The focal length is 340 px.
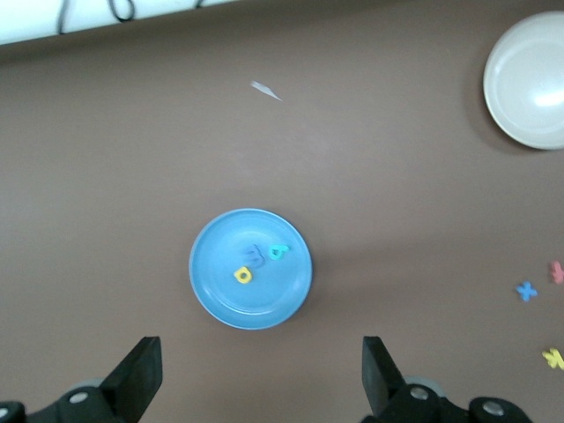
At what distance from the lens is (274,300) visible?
0.561 meters

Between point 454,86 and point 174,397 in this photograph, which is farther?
point 174,397

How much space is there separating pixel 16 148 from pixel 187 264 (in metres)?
0.354

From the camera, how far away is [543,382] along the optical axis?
21.93 inches

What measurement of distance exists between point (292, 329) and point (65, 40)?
0.612 m

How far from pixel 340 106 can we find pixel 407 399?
506mm

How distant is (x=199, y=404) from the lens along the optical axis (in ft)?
1.924

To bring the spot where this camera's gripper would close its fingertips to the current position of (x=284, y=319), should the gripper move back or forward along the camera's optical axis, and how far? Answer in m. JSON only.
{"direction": "forward", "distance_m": 0.381}

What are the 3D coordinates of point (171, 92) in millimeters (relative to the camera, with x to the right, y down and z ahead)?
(-187, -202, 560)

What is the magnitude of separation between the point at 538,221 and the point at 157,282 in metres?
0.634

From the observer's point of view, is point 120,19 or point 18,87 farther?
point 18,87

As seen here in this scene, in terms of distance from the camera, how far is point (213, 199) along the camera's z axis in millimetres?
567

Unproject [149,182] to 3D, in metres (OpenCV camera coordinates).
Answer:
(-0.227, -0.054, 0.570)

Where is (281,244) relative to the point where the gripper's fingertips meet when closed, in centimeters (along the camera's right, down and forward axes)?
(0.5, -1.5, 39.3)

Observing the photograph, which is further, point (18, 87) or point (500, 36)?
point (18, 87)

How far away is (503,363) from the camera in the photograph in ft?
1.832

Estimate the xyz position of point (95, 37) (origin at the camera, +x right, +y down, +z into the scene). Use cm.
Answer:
(-31.3, -29.5, 56.1)

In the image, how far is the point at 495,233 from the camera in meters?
0.548

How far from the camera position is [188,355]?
583mm

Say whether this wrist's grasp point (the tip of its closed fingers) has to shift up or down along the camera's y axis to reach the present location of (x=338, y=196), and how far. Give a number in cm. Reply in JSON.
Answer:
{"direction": "up", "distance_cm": 9.4}

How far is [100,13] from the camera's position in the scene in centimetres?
49.9

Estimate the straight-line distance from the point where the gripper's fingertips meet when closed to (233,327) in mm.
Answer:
438

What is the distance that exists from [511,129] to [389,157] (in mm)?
190

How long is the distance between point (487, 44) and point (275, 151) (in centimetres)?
37.3

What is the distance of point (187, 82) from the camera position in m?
0.557
